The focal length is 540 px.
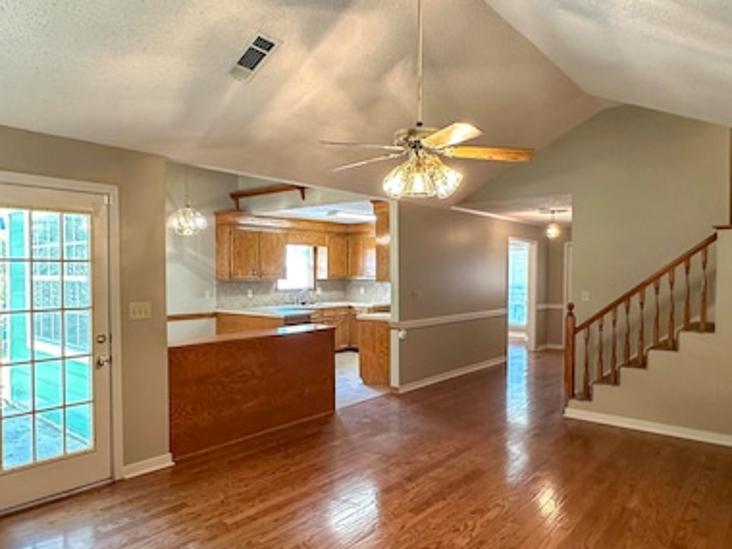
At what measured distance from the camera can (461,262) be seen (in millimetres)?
7578

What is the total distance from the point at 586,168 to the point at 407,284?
2.32 m

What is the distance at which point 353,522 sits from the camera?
3.10 m

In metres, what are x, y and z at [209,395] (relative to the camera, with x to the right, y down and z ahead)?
(-1.31, 1.01, 4.35)

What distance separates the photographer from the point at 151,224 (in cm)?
390

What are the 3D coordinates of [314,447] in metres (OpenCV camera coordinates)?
(-0.44, 1.46, 4.44)

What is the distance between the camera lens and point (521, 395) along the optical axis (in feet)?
21.0

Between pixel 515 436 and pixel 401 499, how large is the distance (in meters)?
1.78

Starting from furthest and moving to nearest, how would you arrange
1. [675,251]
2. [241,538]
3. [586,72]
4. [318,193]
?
1. [318,193]
2. [675,251]
3. [586,72]
4. [241,538]

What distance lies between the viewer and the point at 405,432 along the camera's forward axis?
491 cm

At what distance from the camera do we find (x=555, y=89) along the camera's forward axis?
5.21 m

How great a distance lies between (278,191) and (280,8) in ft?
16.5

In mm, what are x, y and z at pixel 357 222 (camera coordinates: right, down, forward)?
(-185, -881, 9464)

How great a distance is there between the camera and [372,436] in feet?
15.7

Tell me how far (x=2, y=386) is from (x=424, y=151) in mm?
2842

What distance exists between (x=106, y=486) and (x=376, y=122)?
3.44 m

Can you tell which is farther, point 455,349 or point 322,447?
point 455,349

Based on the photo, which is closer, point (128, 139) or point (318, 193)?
point (128, 139)

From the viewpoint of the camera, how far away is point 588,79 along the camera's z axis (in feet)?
14.8

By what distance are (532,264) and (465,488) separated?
6857 millimetres

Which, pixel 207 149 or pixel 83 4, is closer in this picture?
pixel 83 4

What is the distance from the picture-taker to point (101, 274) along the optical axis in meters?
3.59

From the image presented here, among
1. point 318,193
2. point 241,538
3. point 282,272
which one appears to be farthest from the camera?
point 282,272
